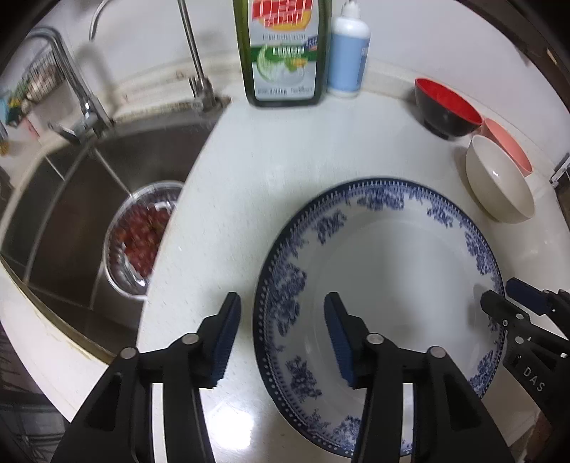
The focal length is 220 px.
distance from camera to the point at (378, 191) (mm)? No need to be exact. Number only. 160
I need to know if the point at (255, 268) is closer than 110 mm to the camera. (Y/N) N
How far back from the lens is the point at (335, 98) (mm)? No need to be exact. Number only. 267
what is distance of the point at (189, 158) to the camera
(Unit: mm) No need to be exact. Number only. 341
